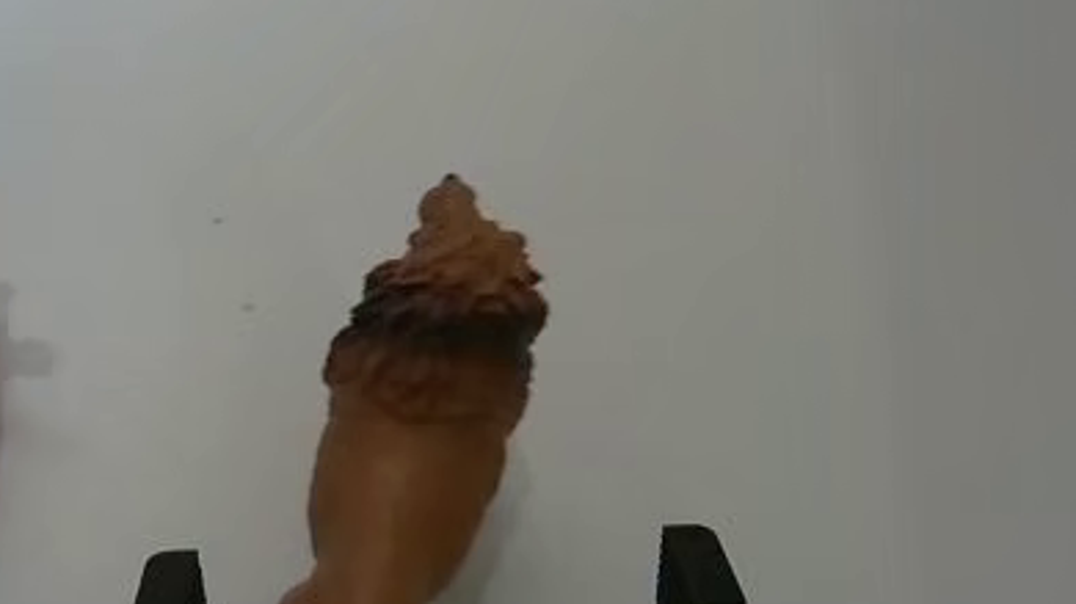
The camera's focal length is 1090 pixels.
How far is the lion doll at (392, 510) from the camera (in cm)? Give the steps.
Actual span ≈ 2.8 cm
Edge pixels: (310, 483), (475, 538)
Span in pixels = sqrt((475 - 310)^2 + (538 - 483)^2) = 174 px
Distance from the camera = focal length * actual span / span in pixels = 1090 * 2.8 / 174 = 17.5 cm
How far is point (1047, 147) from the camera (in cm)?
31.7
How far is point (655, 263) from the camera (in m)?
0.27
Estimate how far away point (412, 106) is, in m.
0.28
